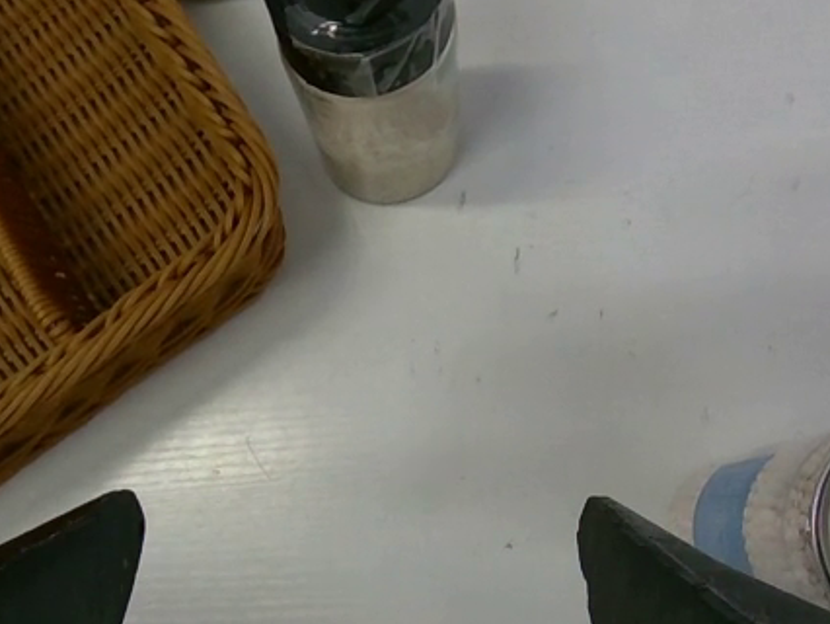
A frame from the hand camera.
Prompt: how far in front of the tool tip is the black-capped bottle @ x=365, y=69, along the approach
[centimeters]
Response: Around 16.1 centimeters

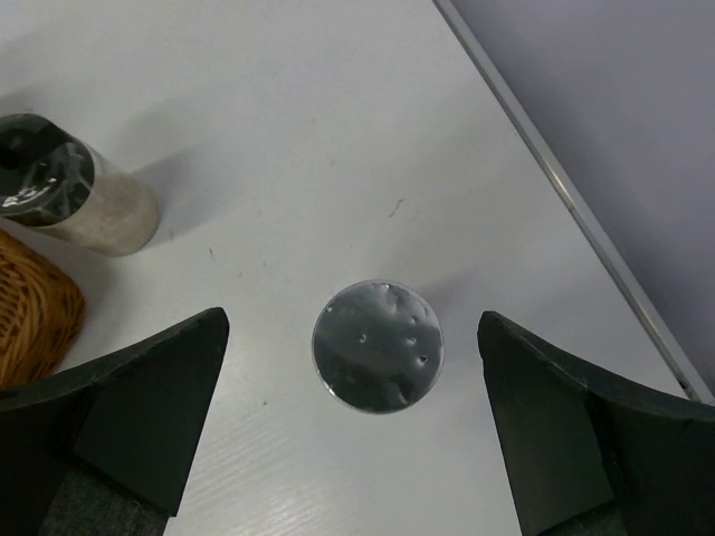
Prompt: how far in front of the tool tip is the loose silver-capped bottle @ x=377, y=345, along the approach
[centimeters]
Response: Around 1.1 centimeters

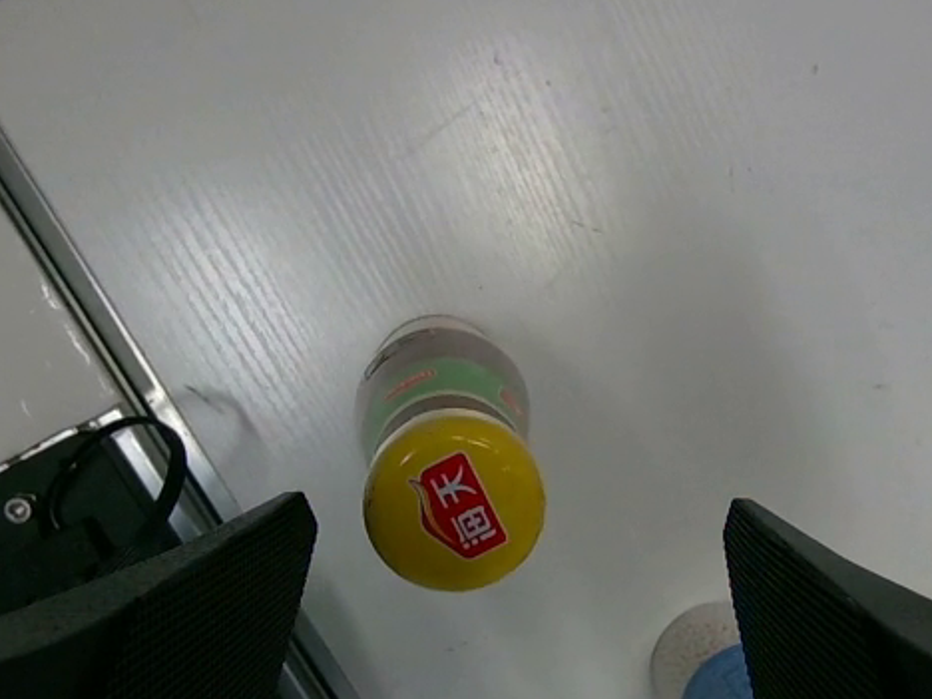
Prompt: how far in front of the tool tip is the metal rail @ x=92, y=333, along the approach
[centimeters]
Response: Around 12.9 centimeters

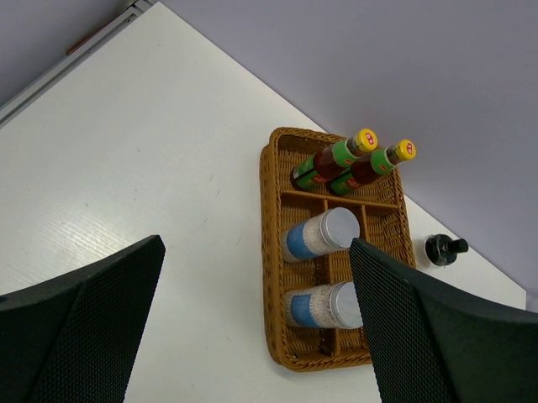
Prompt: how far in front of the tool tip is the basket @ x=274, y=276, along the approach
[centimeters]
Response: Around 15.0 centimeters

